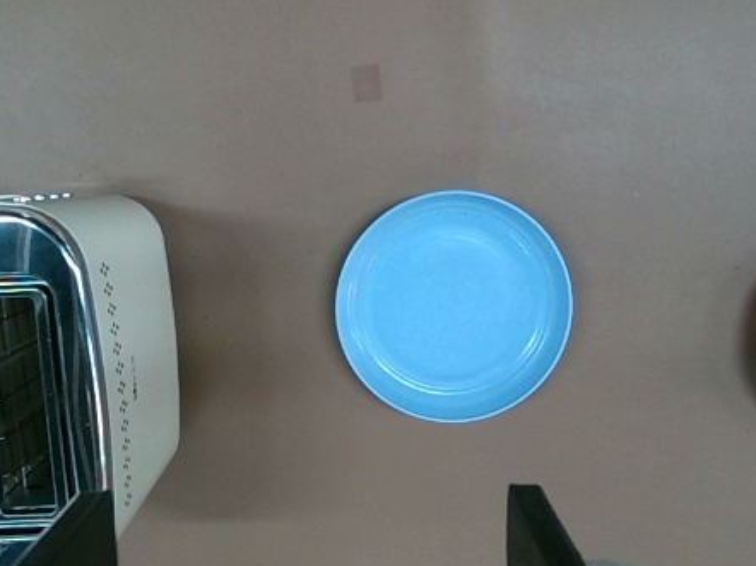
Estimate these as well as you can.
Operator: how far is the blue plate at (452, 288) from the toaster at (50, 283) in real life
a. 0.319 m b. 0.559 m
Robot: a
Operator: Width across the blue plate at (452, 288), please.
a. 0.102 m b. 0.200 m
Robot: b
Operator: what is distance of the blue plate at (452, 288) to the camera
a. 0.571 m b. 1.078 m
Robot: a
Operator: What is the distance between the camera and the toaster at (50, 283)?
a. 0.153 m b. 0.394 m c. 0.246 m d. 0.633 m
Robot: b
